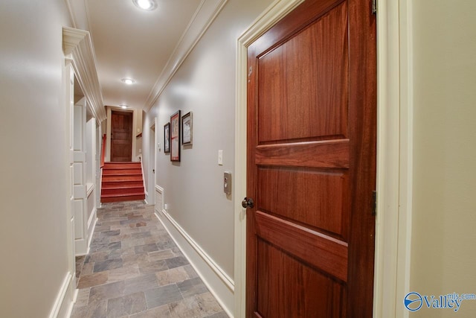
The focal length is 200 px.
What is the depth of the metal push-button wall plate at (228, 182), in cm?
156.8
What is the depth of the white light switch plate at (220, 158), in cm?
168.9
